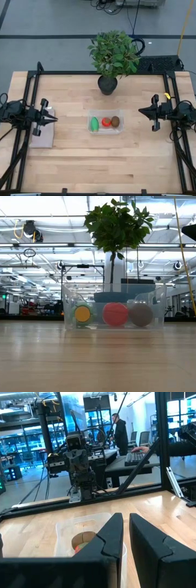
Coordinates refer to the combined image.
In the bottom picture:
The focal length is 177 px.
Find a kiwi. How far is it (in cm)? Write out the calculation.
Pixel: (81, 539)
Edge pixels: (71, 544), (94, 532)
Apparent size = sqrt((94 - 71)**2 + (544 - 532)**2) = 26 px
True size ~ 5.9 cm
Distance from the camera = focal length * true size / apparent size = 177 * 5.9 / 26 = 40.2 cm
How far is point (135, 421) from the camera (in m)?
4.830
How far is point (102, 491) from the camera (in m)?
0.880
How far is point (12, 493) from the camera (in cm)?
454.5
